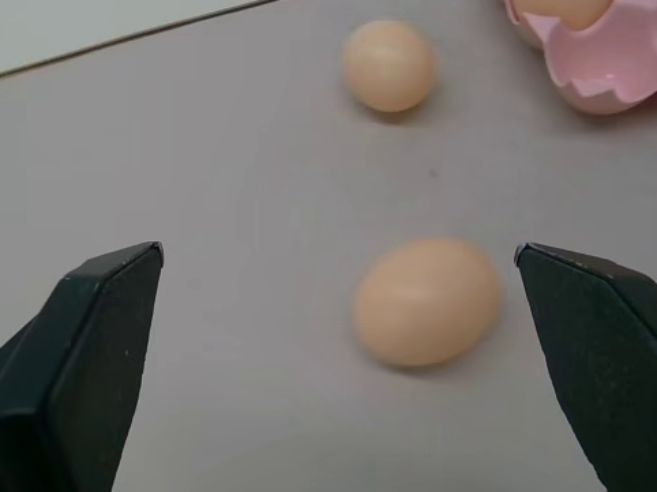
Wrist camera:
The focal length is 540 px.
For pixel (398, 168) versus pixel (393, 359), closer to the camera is pixel (393, 359).
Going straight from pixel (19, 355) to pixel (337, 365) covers 13.3 cm.
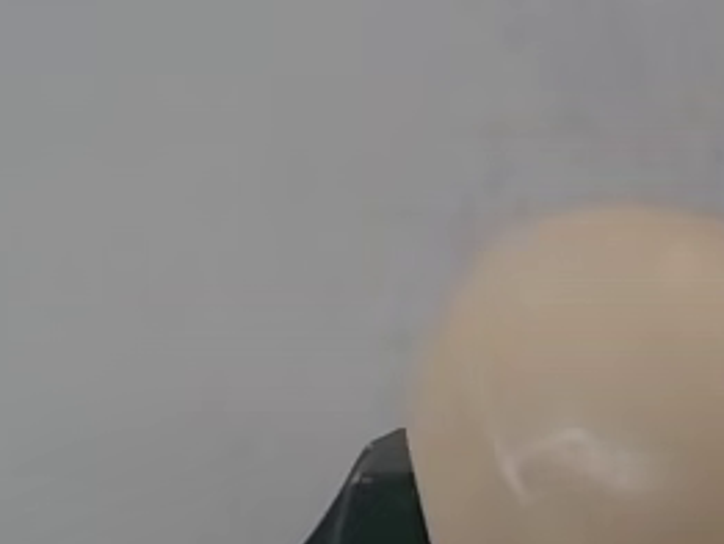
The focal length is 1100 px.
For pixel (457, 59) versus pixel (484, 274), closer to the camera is pixel (484, 274).
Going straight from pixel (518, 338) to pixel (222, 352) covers 5.3 cm.
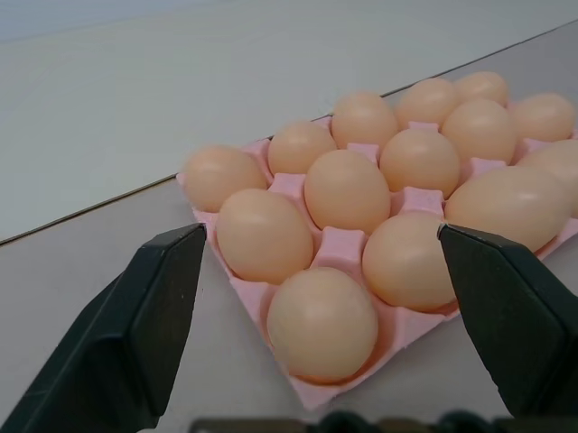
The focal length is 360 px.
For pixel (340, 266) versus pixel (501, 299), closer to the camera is pixel (501, 299).
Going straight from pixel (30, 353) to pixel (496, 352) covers 17.7 cm.
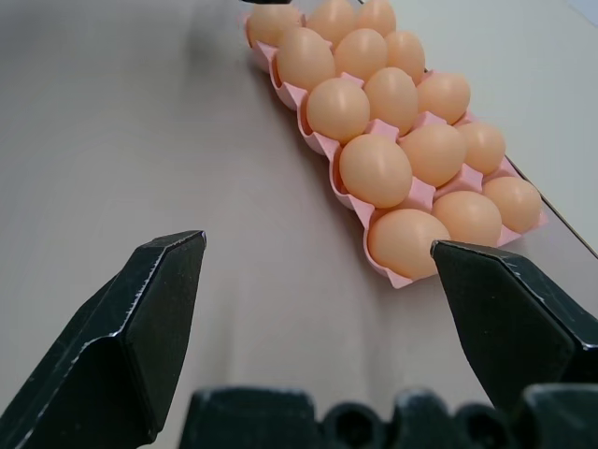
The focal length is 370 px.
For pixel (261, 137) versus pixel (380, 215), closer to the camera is pixel (380, 215).
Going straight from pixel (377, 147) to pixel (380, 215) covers 3.9 cm.
